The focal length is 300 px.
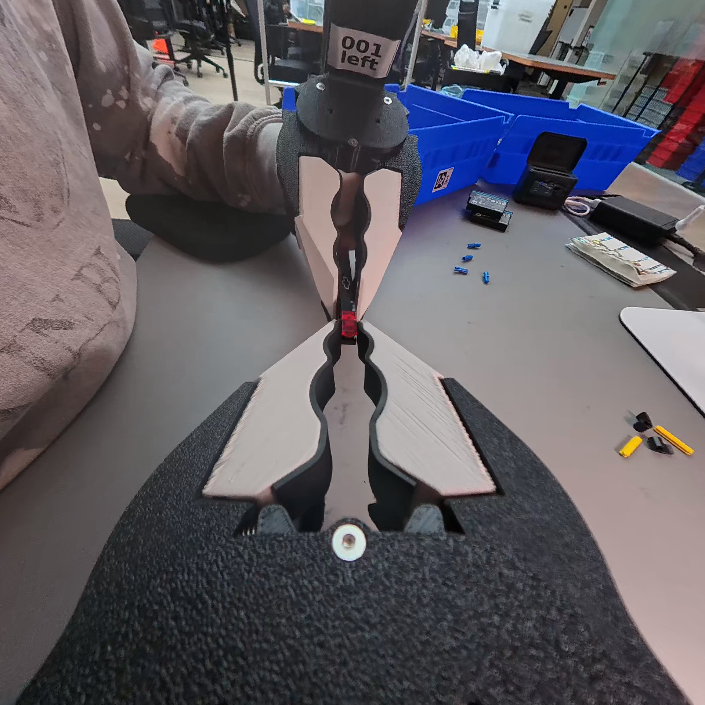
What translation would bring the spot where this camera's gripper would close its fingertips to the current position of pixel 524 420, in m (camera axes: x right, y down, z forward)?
(0.125, 0.064, 0.063)

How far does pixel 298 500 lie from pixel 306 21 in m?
3.120

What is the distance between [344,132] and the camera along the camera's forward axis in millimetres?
182

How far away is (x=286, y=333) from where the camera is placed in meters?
0.246

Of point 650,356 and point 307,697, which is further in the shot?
point 650,356

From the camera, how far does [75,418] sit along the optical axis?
181 mm

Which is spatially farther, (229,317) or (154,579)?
(229,317)

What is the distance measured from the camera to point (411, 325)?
270 millimetres

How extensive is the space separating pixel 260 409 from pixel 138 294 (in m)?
0.245

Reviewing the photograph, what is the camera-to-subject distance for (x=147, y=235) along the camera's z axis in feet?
1.076

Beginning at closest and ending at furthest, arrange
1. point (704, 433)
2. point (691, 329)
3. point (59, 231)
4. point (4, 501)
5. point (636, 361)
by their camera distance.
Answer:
point (4, 501) → point (59, 231) → point (704, 433) → point (636, 361) → point (691, 329)

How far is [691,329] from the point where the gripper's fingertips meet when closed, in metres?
0.383

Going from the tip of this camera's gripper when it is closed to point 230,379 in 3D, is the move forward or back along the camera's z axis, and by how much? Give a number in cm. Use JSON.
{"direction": "forward", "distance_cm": 5.9}

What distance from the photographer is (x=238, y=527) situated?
0.058m

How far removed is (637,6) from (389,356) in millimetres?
6669

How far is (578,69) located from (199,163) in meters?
3.538

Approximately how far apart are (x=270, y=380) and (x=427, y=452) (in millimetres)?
53

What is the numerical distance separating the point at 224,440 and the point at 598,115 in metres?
0.911

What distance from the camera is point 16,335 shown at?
146 millimetres

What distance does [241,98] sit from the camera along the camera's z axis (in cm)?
349.7

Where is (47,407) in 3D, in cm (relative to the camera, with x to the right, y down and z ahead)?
(-16.9, 3.0, 16.4)

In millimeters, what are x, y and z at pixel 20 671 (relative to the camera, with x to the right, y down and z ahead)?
(-128, 123, 114)

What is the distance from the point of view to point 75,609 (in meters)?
0.122

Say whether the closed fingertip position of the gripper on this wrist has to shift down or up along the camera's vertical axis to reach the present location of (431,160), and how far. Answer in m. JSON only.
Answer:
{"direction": "up", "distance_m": 0.237}

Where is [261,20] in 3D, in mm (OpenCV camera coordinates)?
(-528, -1929, 1720)

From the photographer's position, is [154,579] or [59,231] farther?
[59,231]

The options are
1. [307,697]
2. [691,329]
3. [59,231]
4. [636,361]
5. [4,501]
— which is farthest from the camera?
[691,329]
